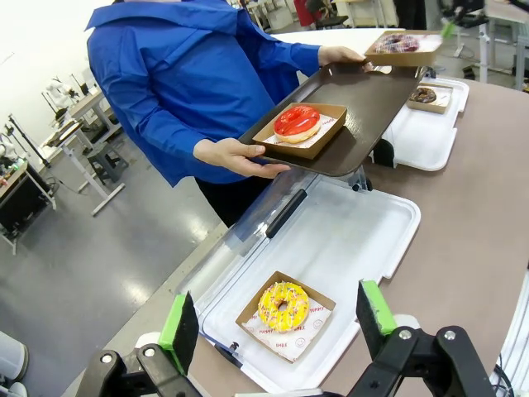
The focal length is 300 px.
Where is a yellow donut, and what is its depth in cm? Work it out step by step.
Pixel: (291, 294)
Edge pixels: (270, 327), (297, 285)
Apparent size = sqrt((297 - 270)**2 + (327 - 285)**2) = 50 px
Actual size ~ 9.0 cm
Depth = focal length * actual size / apparent size = 300 * 9.0 / 50 = 54.0 cm
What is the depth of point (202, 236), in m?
2.12
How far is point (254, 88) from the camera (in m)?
0.78
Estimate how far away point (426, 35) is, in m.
0.48
